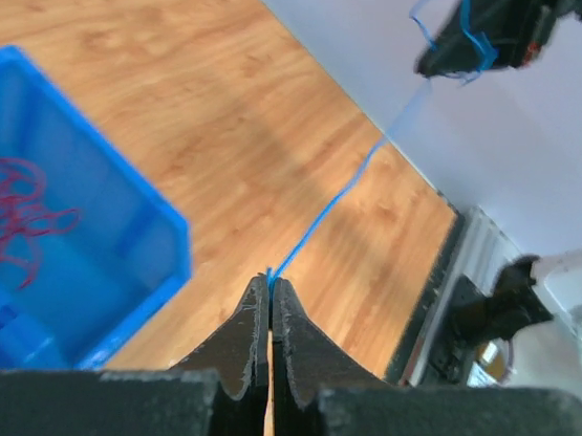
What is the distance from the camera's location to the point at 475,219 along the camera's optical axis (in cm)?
88.5

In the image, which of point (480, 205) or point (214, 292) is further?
point (480, 205)

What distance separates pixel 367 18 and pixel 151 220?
0.633m

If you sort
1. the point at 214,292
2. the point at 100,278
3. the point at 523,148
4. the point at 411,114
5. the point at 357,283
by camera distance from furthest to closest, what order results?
1. the point at 411,114
2. the point at 523,148
3. the point at 357,283
4. the point at 214,292
5. the point at 100,278

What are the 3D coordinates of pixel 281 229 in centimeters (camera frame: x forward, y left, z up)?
(58.8, 1.3, -1.5)

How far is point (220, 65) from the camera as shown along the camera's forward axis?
0.674 metres

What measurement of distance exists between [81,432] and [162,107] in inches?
22.88

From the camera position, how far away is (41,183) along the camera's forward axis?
423 millimetres

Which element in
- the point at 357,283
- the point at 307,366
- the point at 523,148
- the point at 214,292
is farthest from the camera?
the point at 523,148

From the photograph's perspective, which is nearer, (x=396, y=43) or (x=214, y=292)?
(x=214, y=292)

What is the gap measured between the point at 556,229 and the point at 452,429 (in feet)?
3.198

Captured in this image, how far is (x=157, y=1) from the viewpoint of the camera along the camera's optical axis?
66.0cm

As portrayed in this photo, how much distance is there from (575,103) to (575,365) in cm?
46.9

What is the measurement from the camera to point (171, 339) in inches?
17.17

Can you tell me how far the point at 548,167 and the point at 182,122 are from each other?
0.644 metres

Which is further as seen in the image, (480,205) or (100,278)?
(480,205)

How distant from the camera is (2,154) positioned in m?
0.415

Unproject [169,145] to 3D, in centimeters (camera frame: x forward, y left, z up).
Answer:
(54.8, 14.8, 8.8)

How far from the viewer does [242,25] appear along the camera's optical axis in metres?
0.750

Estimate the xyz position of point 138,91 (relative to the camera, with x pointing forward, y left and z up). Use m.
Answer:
(0.560, 0.189, 0.157)

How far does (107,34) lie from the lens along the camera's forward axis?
57.5 centimetres

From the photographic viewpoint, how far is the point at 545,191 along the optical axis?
845mm

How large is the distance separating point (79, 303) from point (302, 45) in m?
0.616
